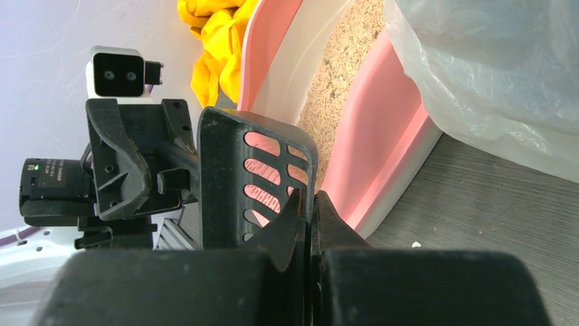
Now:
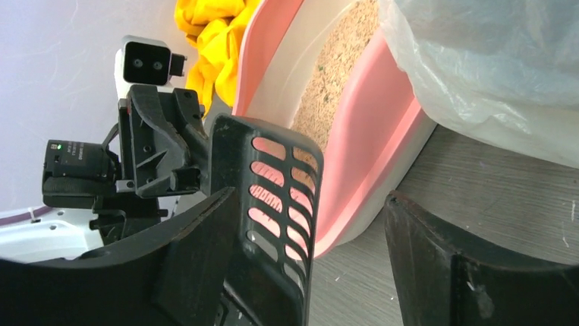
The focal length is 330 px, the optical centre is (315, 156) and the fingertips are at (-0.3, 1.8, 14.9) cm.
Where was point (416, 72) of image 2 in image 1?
[424, 82]
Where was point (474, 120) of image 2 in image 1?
[487, 136]
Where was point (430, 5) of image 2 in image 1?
[438, 18]
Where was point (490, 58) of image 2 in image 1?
[506, 74]
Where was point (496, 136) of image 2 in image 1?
[512, 153]
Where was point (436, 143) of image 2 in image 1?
[447, 142]
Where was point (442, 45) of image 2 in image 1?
[453, 55]
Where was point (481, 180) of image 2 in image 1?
[495, 183]
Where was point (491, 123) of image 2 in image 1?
[506, 141]
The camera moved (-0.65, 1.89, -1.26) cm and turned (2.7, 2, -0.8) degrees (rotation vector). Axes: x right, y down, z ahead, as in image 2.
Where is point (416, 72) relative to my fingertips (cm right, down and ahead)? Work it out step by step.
Match in image 1: (424, 82)
Lens distortion: small
Without the rotation = (424, 82) rotated by (-2.7, -2, 0.8) degrees = (411, 100)
Parallax in y = 100 - 72 = 28 px
Pixels from centre = 100 - 156 = -56 px
Depth = (focal length * move down - pixels from centre * move ahead) / parallax = (330 * 1.89 - (-56) * (-1.26)) / 28 = (623.7 - 70.56) / 28 = 553.14 / 28 = 19.8 cm
Right of the camera = (x - centre x) * depth / focal length = (416 - 315) * 19.8 / 330 = 6.1 cm
Down from the camera = (y - centre y) * depth / focal length = (72 - 156) * 19.8 / 330 = -5.0 cm
From the fingertips = (right, down, depth) - fingertips = (6.1, -5.0, 19.8) - (-0.3, 1.8, 14.9) = (6.4, -6.8, 4.9) cm
Is that point where the fingertips would close? no
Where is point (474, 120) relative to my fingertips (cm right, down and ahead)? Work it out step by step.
Match in image 1: (487, 136)
Lens distortion: small
Without the rotation = (487, 136) rotated by (-2.7, -2, 0.8) degrees = (473, 154)
Parallax in y = 154 - 120 = 34 px
Pixels from centre = 154 - 156 = -2 px
Depth = (focal length * move down - pixels from centre * move ahead) / parallax = (330 * 1.89 - (-2) * (-1.26)) / 34 = (623.7 - 2.52) / 34 = 621.18 / 34 = 18.3 cm
Right of the camera = (x - centre x) * depth / focal length = (474 - 315) * 18.3 / 330 = 8.8 cm
Down from the camera = (y - centre y) * depth / focal length = (120 - 156) * 18.3 / 330 = -2.0 cm
From the fingertips = (right, down, depth) - fingertips = (8.8, -2.0, 18.3) - (-0.3, 1.8, 14.9) = (9.1, -3.8, 3.4) cm
Is that point where the fingertips would close? no
